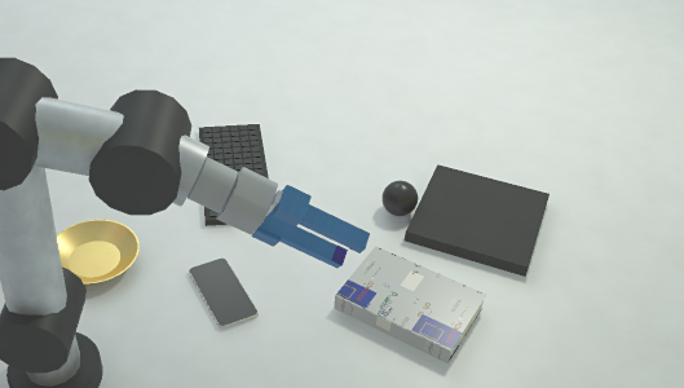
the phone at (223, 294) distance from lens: 4 ft.
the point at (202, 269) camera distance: 4 ft.
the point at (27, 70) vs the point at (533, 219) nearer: The point at (27, 70).
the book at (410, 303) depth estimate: 4 ft.
